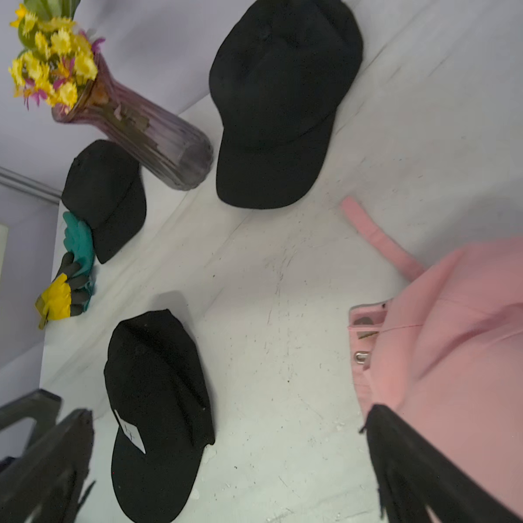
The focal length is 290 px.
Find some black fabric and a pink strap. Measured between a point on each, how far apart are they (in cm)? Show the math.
Black fabric: at (287, 60), depth ~ 33.2 cm
Pink strap: at (409, 267), depth ~ 29.1 cm
Difference in the image plane ~ 24.4 cm
Depth difference = 33.2 - 29.1 = 4.1 cm
Distance = sqrt(difference in the image plane**2 + depth difference**2) = sqrt(24.4**2 + 4.1**2) = 24.7 cm
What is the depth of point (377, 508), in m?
0.269
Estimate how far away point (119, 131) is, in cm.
39.4
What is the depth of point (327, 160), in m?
0.371
